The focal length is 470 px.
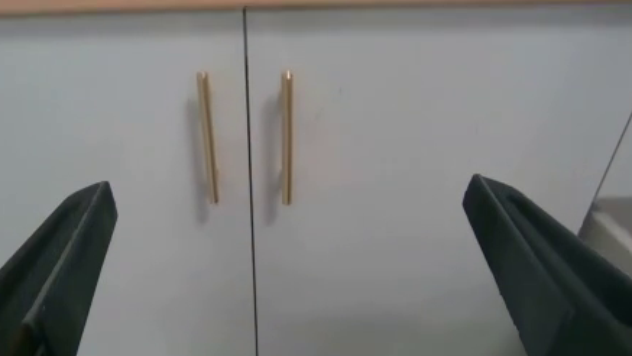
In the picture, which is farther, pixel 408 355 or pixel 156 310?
pixel 408 355

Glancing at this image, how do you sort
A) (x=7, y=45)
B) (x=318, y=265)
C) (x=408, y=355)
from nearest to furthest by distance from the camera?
(x=7, y=45), (x=318, y=265), (x=408, y=355)

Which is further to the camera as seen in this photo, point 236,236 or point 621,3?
point 236,236

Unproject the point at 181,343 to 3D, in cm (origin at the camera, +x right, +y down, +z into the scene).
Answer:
(-19.2, 23.5, 62.9)

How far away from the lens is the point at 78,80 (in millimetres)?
432

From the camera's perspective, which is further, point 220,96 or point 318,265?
point 318,265

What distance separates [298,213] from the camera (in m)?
0.535

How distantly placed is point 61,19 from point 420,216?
1.377ft

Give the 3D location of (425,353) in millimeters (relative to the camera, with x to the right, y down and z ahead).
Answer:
(156, 254, 679)

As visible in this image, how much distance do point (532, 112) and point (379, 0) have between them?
199 mm

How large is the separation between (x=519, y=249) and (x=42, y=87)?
1.515ft

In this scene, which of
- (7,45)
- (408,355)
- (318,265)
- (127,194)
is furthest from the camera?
(408,355)

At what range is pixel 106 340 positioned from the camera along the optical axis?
61.5 cm

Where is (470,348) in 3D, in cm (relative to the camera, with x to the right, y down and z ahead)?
(21.9, 24.4, 68.0)

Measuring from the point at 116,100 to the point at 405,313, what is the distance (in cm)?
44.8

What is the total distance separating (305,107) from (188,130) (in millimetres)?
120

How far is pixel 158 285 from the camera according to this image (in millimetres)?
570

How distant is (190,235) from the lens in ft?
1.758

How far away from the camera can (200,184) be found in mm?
503

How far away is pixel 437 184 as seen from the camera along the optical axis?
0.532 m

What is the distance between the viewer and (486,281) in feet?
2.015

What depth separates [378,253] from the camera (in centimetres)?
57.5

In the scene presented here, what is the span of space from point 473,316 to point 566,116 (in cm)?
28.7
